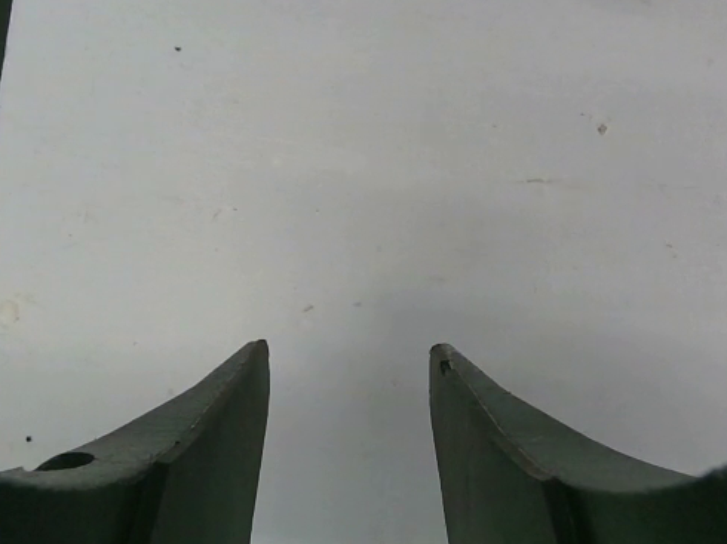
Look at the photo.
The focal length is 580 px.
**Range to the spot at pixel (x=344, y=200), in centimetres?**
Approx. 23.9 centimetres.

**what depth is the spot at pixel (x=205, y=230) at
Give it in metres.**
Approx. 0.234 metres.

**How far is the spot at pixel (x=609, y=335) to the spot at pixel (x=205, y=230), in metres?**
Approx. 0.174 metres.

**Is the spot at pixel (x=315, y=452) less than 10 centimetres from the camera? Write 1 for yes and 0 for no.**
0

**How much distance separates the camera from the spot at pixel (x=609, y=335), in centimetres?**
Approx. 24.6 centimetres.

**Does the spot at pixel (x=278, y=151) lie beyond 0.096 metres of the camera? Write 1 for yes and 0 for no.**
1

